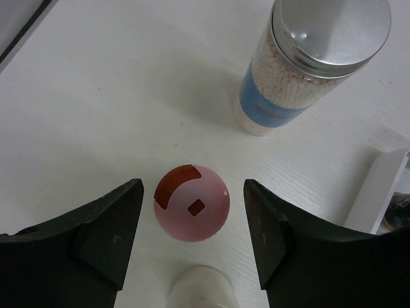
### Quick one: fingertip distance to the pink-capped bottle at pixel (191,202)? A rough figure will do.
About 1 centimetre

